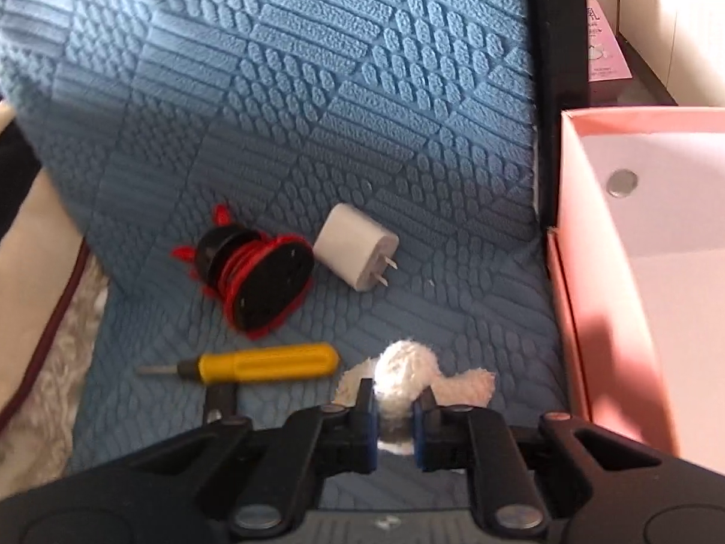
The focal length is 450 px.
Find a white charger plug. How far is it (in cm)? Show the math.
Pixel: (354, 245)
Opposite edges: (323, 226), (385, 268)
Size in the image = sqrt((385 - 323)^2 + (268 - 226)^2) = 75 px
Actual size: about 5.1 cm
Depth = focal length * actual size / size in the image = 450 * 5.1 / 75 = 30.6 cm
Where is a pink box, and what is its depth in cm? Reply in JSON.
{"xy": [610, 74], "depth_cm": 91.6}
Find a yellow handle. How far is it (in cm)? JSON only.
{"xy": [300, 361], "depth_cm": 27.1}
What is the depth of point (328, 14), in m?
0.20
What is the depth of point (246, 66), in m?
0.23
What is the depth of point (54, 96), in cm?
22.9
